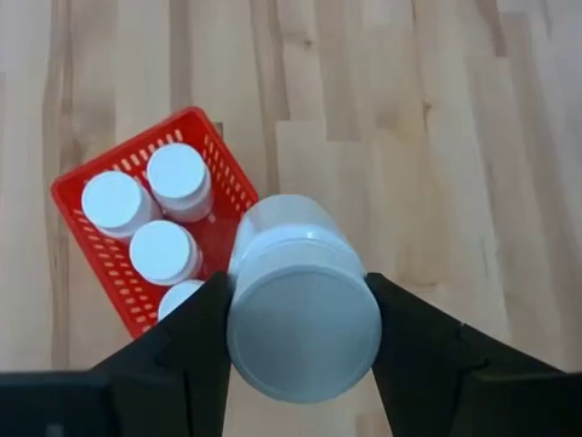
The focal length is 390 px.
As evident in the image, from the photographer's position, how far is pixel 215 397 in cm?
8.0

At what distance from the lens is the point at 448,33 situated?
374mm

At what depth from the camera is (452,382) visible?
0.065 m

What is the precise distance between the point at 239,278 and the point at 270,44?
305mm

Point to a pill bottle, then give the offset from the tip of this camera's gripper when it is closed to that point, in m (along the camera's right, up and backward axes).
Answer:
(303, 307), offset (0.001, 0.001, 0.026)

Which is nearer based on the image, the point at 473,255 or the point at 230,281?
the point at 230,281

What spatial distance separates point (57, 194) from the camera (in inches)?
9.37

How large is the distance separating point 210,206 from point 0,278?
0.548 ft

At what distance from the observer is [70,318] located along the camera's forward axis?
277 mm

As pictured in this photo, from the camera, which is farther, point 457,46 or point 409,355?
point 457,46

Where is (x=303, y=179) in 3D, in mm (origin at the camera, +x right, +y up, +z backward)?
(10, 32, -325)

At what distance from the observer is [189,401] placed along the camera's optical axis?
6.3cm

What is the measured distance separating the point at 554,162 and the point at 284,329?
1.215ft

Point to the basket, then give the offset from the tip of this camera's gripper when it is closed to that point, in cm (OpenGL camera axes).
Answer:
[74,203], offset (-14.3, 3.0, -13.5)

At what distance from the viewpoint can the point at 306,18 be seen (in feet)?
1.168

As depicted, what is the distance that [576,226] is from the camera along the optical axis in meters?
0.352

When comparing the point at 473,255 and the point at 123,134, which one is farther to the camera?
the point at 473,255

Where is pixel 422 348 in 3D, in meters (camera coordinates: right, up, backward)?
(0.024, -0.024, -0.074)

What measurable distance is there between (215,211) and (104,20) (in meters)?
0.196
